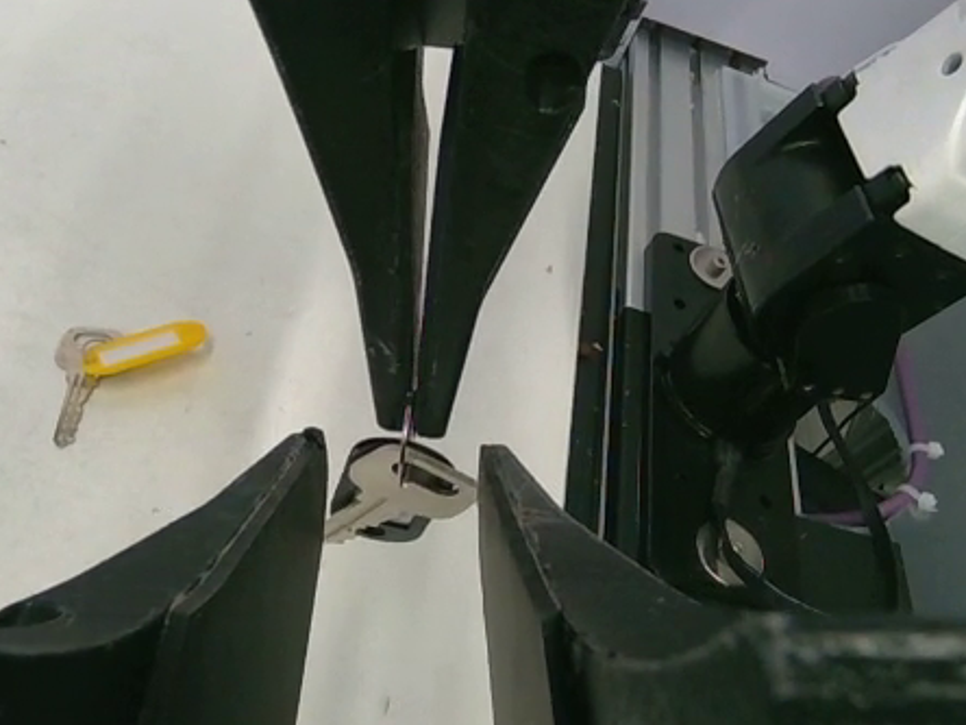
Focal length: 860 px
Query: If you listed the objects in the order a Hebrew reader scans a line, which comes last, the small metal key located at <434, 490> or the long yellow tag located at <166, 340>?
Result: the long yellow tag
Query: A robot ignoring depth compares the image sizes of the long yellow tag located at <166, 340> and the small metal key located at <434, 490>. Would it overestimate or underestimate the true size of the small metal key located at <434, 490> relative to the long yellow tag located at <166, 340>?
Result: overestimate
